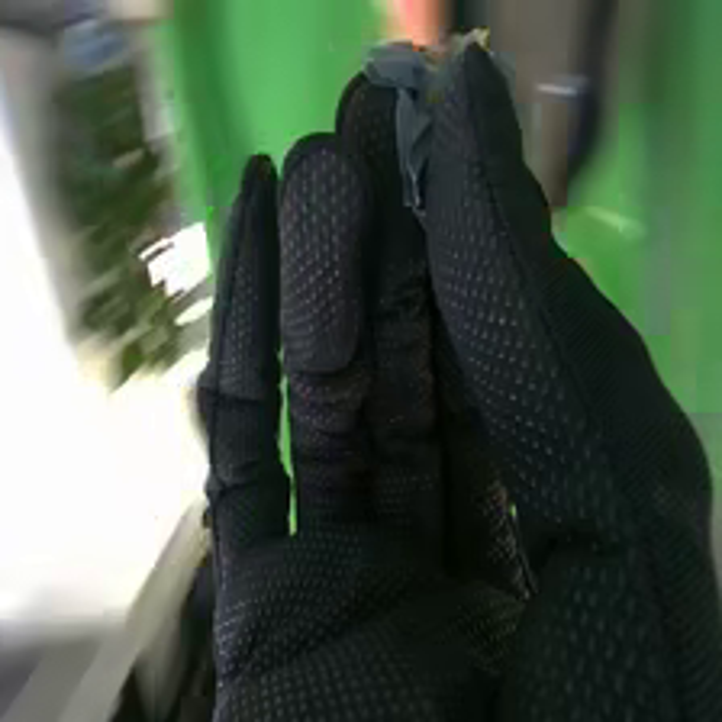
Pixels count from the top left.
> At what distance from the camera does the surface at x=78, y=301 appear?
250.6 cm.
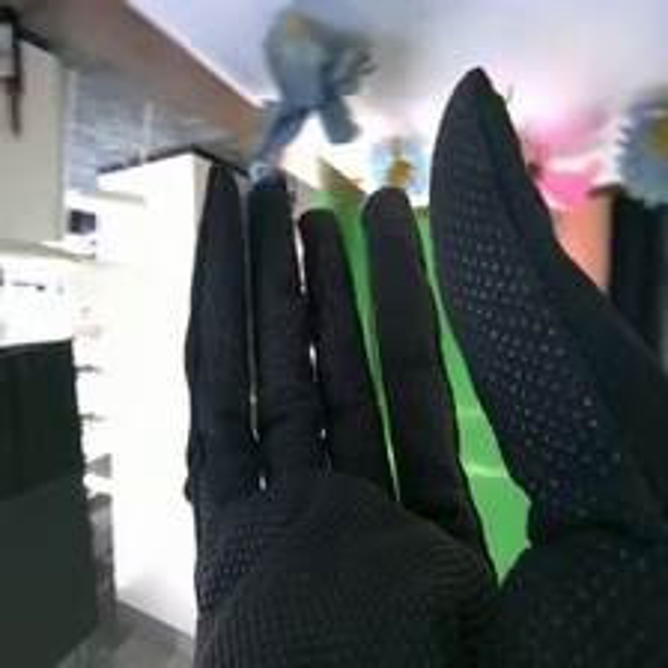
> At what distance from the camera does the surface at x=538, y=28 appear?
10.9 cm.
